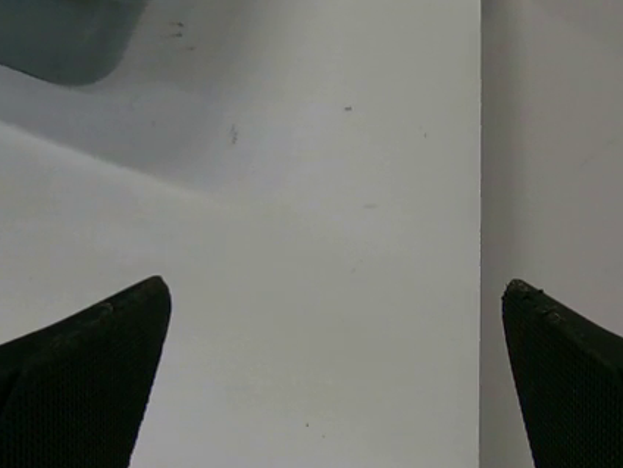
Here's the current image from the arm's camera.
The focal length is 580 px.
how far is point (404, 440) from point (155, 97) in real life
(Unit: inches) 12
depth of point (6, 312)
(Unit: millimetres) 322
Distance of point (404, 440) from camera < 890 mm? Yep.
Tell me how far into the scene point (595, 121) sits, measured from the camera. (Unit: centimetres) 44
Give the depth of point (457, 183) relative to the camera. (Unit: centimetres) 51
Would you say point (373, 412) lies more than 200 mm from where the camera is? Yep.
